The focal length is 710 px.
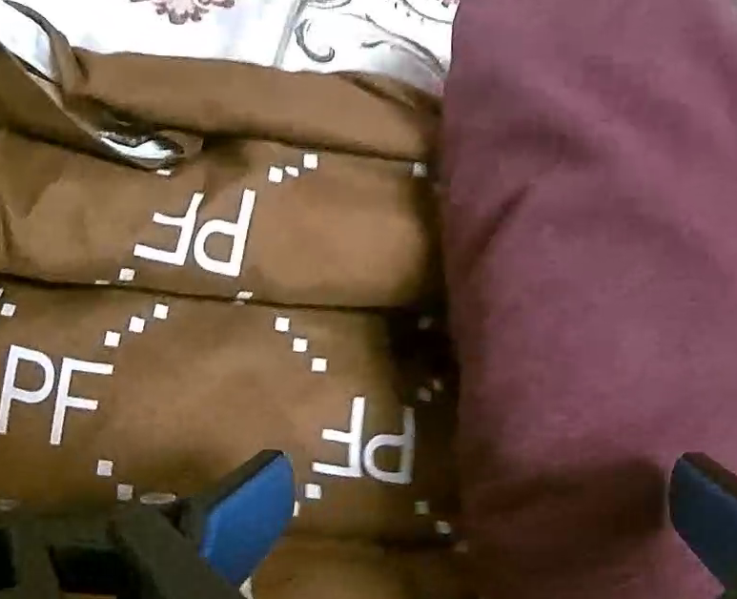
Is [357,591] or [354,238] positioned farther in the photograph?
[354,238]

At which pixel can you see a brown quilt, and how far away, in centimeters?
(48, 344), 19.6 centimeters

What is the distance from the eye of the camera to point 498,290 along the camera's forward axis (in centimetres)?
19.1

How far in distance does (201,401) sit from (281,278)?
0.146 feet

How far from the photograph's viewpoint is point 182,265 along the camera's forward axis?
20.5 cm

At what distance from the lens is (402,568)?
0.664 feet

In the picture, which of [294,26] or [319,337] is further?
[294,26]

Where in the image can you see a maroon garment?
[658, 220]

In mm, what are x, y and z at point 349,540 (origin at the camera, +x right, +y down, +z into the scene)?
(-7, 72, 204)

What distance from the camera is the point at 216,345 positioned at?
216 millimetres

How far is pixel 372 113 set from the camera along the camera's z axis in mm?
230

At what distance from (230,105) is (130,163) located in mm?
37

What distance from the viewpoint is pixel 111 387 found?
19.8 cm

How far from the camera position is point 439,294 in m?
0.236

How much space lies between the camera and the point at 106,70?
0.214 m

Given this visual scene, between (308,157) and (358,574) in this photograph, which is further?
(308,157)

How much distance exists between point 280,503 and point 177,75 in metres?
0.147

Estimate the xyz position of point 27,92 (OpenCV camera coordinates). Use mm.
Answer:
(-105, -61, 191)

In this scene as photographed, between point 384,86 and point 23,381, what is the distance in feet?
0.491
